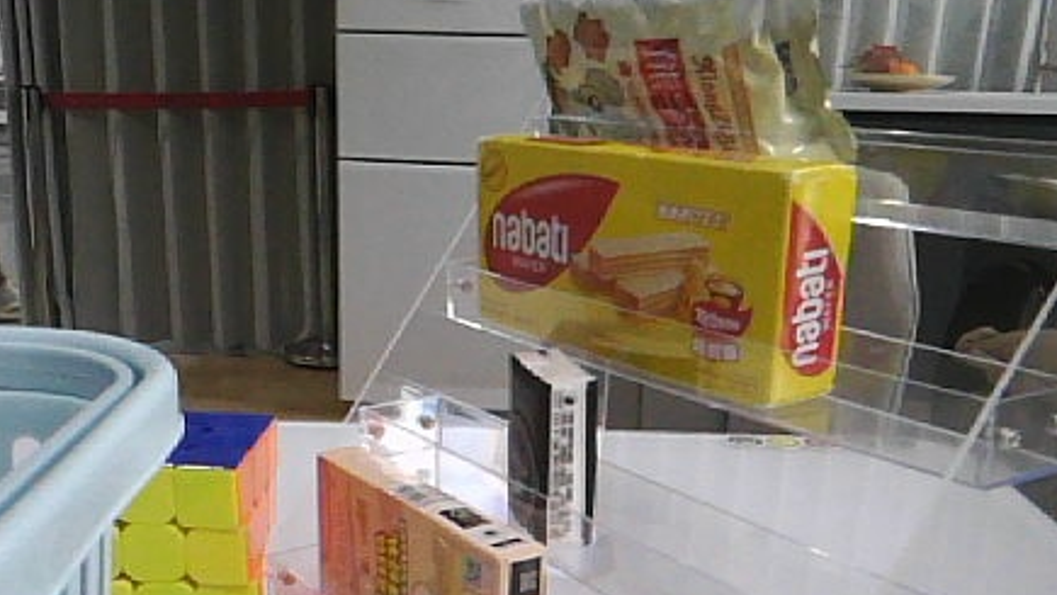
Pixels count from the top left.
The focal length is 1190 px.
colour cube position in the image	(202, 542)
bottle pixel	No bottle in this image
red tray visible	N
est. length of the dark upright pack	82 millimetres
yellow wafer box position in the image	(662, 251)
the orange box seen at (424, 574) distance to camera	519 millimetres
